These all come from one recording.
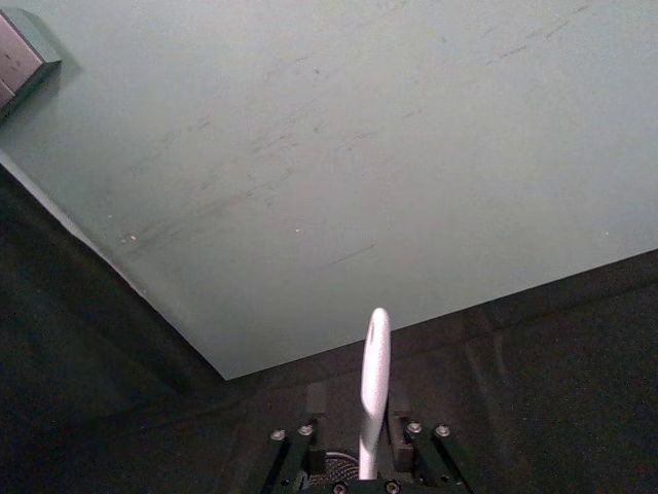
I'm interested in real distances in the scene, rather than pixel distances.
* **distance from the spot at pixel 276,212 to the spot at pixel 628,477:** 24 inches.
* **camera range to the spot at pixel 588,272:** 14 inches.
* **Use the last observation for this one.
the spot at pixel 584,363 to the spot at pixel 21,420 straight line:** 37 inches.
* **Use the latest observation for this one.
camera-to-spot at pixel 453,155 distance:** 25 inches.
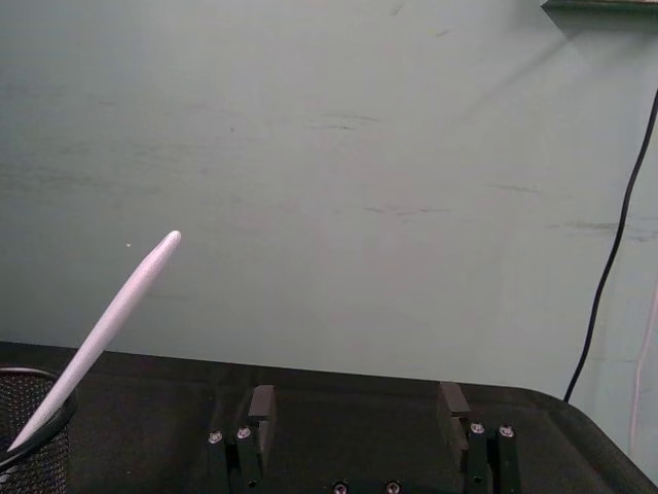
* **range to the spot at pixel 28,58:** 26 inches.
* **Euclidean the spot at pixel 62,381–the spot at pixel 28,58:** 28 inches.
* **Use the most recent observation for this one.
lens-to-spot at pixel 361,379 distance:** 16 inches.
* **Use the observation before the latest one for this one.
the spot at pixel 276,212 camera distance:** 29 inches.
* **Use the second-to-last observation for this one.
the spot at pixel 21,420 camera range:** 30 inches.
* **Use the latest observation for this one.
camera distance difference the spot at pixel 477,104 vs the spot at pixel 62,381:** 19 inches.
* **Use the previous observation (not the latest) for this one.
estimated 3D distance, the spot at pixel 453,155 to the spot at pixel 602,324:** 15 inches.
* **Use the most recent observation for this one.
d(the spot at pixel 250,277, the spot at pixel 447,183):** 15 inches.
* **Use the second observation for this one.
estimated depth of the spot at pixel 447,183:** 27 inches.
